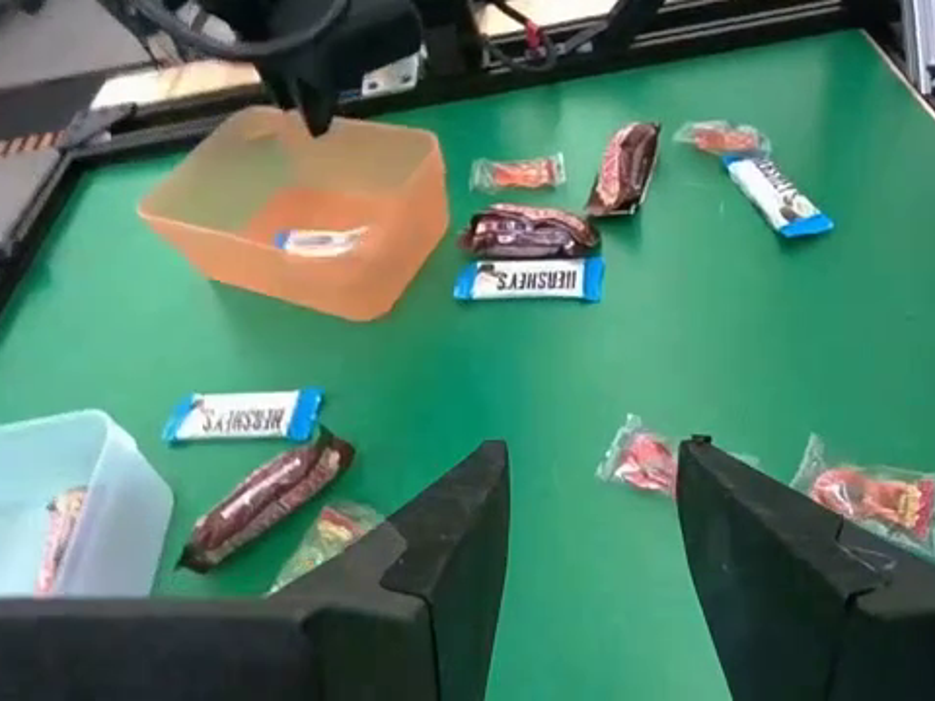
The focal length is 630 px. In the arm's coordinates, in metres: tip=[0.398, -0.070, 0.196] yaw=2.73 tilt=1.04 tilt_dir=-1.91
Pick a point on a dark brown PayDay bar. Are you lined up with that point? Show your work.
Dark brown PayDay bar: pixel (291, 478)
Going straight down, the gripper lands: below the image
Gap right in the image: about -0.157 m
Gap up in the image: about 0.100 m
Image right, in the arm's axes = (cos(yaw), sin(yaw)) = (cos(2.73), sin(2.73)) = (-0.916, 0.400)
Image up, in the arm's axes = (-sin(yaw), cos(yaw)) = (-0.400, -0.916)
Move = gap right * image right + gap up * image up = -0.157 * (-0.916, 0.400) + 0.100 * (-0.400, -0.916) = (0.104, -0.154) m
Target = tip + move = (0.398, -0.070) + (0.104, -0.154) = (0.502, -0.224) m
Distance to move = sqrt(0.104^2 + (-0.154)^2) = 0.186 m
Lined up (within 0.02 m)? 0.186 >= 0.02, so no
